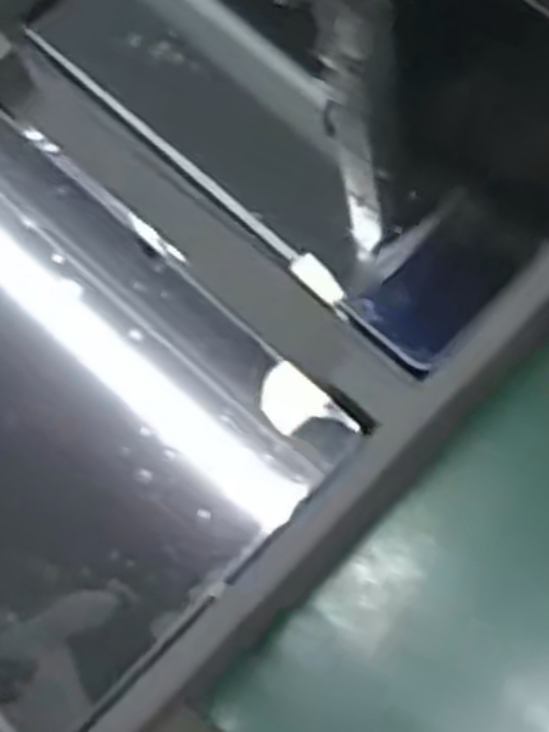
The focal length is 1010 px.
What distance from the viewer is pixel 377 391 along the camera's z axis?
0.380m

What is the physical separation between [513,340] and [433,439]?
4.9 cm

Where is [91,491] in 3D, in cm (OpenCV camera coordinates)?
(-6.7, 4.7, 38.1)

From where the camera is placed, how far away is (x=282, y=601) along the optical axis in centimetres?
35.9

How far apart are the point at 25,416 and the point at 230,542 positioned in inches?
3.65

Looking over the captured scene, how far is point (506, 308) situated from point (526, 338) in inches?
0.68

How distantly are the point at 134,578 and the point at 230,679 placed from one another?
0.177ft

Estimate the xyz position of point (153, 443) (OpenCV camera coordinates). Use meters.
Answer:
(-0.045, 0.030, 0.386)

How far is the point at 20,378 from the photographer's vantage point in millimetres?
401

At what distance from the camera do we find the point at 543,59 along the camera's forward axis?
3.349ft

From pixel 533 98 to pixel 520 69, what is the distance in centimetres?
3.1

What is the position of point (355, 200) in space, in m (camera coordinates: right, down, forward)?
(0.072, -0.141, 0.884)

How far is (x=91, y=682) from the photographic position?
1.176 feet

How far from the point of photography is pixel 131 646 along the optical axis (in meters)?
0.363

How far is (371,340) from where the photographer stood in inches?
15.56

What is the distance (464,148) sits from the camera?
3.553 feet

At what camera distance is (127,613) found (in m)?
0.367
